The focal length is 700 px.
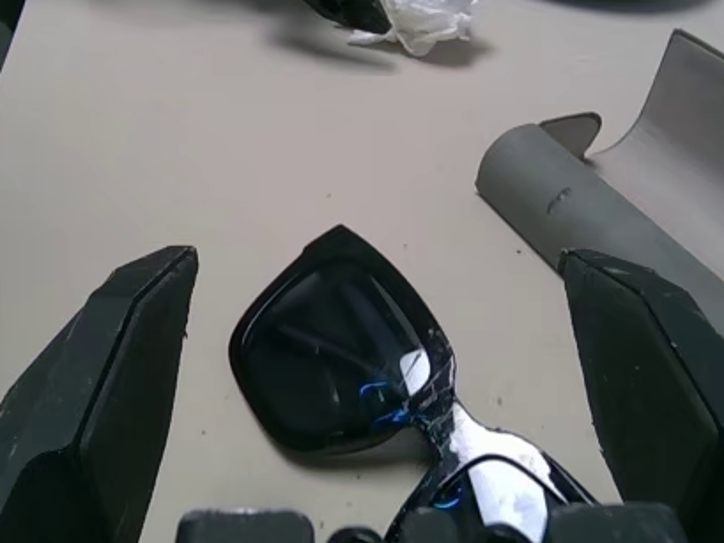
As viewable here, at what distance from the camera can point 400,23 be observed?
308 millimetres

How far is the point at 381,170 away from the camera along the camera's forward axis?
10.07 inches

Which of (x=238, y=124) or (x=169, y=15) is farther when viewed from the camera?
(x=169, y=15)

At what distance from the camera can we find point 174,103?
26.4 cm

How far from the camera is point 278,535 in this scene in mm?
62

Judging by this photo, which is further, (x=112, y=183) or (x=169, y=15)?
(x=169, y=15)

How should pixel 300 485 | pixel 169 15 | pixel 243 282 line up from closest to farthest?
1. pixel 300 485
2. pixel 243 282
3. pixel 169 15

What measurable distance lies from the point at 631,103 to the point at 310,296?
0.201 metres

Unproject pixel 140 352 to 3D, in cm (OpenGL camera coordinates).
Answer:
(-3.1, -1.1, -9.7)

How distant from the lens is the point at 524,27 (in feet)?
1.160

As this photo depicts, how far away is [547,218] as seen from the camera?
0.228 m

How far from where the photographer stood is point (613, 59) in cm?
34.4

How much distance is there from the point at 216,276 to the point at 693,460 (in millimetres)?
149

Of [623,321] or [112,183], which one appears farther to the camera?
[112,183]

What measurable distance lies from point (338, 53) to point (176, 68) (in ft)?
0.242

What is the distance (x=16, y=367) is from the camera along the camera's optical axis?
0.176 m

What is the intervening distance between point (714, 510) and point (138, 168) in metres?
0.201

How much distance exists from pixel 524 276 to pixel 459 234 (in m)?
0.026

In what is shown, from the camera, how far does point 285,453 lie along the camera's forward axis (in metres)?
0.174

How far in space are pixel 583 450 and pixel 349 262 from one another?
78 millimetres

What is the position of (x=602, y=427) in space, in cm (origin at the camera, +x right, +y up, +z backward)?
(3.6, -2.3, -11.0)

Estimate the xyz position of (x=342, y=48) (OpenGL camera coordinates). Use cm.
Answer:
(-0.8, 10.3, -31.3)

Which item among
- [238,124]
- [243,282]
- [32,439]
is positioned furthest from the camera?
[238,124]
